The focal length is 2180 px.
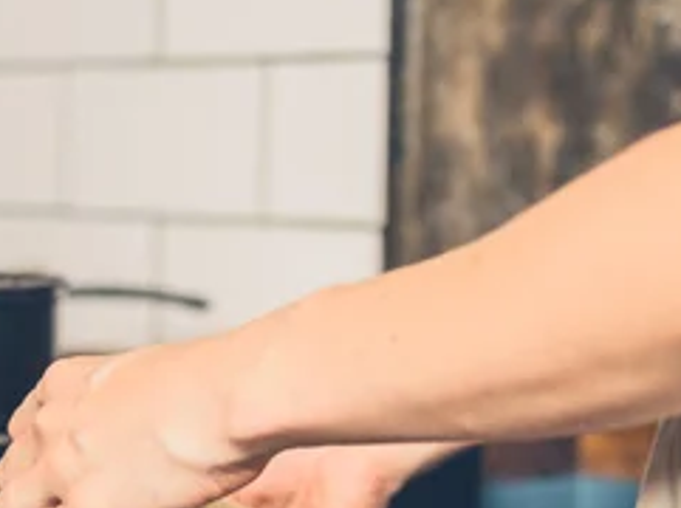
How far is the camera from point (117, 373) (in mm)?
860

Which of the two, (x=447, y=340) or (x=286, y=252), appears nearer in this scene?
(x=447, y=340)

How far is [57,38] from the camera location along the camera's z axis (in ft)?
5.56

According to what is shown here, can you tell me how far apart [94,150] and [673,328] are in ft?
3.34

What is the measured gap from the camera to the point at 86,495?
864 millimetres

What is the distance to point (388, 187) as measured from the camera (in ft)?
4.72

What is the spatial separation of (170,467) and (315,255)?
0.66 metres

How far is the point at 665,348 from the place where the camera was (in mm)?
699

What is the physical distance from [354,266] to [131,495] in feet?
2.05

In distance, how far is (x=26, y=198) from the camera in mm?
1725

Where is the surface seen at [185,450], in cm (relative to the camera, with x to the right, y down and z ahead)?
(-6, 7, 82)

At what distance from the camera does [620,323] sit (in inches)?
27.4

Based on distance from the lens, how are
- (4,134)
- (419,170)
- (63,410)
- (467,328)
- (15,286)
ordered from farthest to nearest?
1. (4,134)
2. (419,170)
3. (15,286)
4. (63,410)
5. (467,328)

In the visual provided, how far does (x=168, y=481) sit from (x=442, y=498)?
0.53 m

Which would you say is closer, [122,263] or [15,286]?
[15,286]

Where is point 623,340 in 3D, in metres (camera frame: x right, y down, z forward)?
(0.09, 0.03, 0.70)

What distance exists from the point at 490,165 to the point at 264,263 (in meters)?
0.18

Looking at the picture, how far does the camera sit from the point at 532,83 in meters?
1.46

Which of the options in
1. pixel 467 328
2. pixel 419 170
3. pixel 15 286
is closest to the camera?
pixel 467 328

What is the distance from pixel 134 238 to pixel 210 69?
0.48 ft

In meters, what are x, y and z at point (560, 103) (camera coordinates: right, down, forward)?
(0.15, -0.10, 1.48)

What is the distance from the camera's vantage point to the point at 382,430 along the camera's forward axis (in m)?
0.77

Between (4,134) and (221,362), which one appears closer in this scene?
(221,362)
